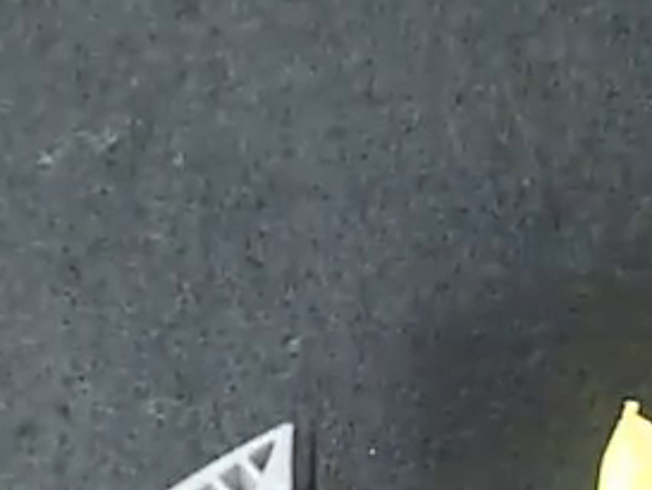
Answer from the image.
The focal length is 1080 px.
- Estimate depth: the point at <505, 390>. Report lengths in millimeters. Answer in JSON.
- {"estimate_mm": 146}
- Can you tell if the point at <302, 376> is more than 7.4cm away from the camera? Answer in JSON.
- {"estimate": true}
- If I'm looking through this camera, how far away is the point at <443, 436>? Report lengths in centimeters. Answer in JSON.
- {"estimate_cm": 14.7}
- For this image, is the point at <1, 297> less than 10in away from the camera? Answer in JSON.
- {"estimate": true}
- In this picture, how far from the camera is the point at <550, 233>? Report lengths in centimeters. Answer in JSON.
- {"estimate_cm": 14.5}
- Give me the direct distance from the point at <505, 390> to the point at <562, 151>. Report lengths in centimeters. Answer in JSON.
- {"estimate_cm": 3.3}
